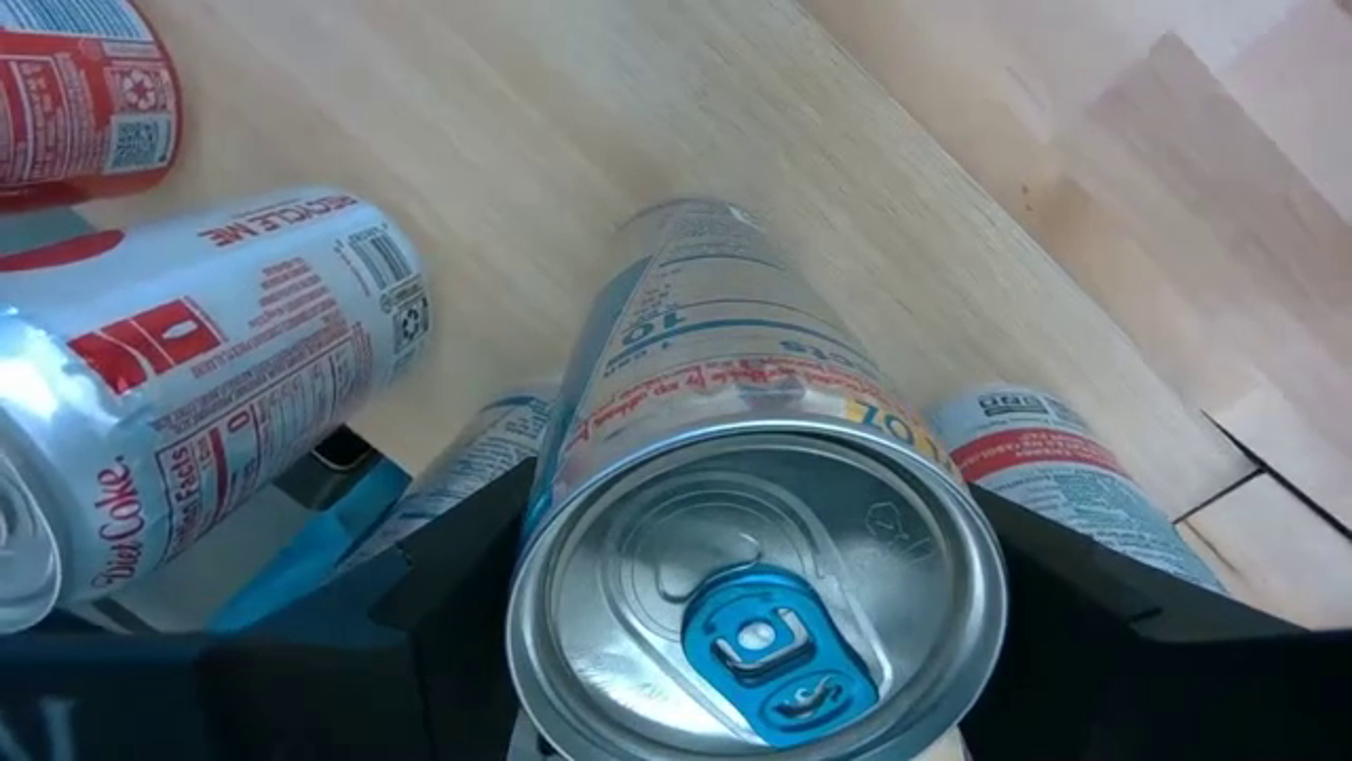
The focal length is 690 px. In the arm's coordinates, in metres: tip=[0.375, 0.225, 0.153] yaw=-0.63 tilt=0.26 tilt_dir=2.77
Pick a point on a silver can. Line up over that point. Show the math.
Silver can: pixel (744, 554)
Spot straight below the gripper: (733, 497)
Error right in the image ≈ 0.006 m
Error up in the image ≈ 0.017 m, after correcting for the viewing angle (in raw pixels, the point is below the landing spot)
Image right, in the arm's axes = (cos(yaw), sin(yaw)) = (cos(-0.63), sin(-0.63)) = (0.808, -0.589)
Image up, in the arm's axes = (-sin(yaw), cos(yaw)) = (0.589, 0.808)
Move = error right × image right + error up × image up = 0.006 × (0.808, -0.589) + 0.017 × (0.589, 0.808) = (0.015, 0.010) m
Target = tip + move = (0.375, 0.225) + (0.015, 0.010) = (0.390, 0.235) m
Length of the move = √(0.015² + 0.010²) = 0.018 m
Lined up before the move (within 0.02 m)? 0.018 < 0.02, so yes
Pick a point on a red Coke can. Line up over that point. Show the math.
Red Coke can: pixel (77, 85)
Spot straight below the gripper: (733, 497)
Error right in the image ≈ -0.177 m
Error up in the image ≈ 0.061 m
Image right, in the arm's axes = (cos(yaw), sin(yaw)) = (cos(-0.63), sin(-0.63)) = (0.808, -0.589)
Image up, in the arm's axes = (-sin(yaw), cos(yaw)) = (0.589, 0.808)
Move = error right × image right + error up × image up = -0.177 × (0.808, -0.589) + 0.061 × (0.589, 0.808) = (-0.107, 0.154) m
Target = tip + move = (0.375, 0.225) + (-0.107, 0.154) = (0.268, 0.379) m
Length of the move = √((-0.107)² + 0.154²) = 0.188 m
Lined up before the move (within 0.02 m)? 0.188 ≥ 0.02, so no
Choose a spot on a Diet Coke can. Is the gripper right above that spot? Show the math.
Diet Coke can: pixel (222, 337)
Spot straight below the gripper: (733, 497)
Error right in the image ≈ -0.105 m
Error up in the image ≈ 0.015 m
Image right, in the arm's axes = (cos(yaw), sin(yaw)) = (cos(-0.63), sin(-0.63)) = (0.808, -0.589)
Image up, in the arm's axes = (-sin(yaw), cos(yaw)) = (0.589, 0.808)
Move = error right × image right + error up × image up = -0.105 × (0.808, -0.589) + 0.015 × (0.589, 0.808) = (-0.076, 0.074) m
Target = tip + move = (0.375, 0.225) + (-0.076, 0.074) = (0.299, 0.299) m
Length of the move = √((-0.076)² + 0.074²) = 0.106 m
Lined up (within 0.02 m)? 0.106 ≥ 0.02, so no
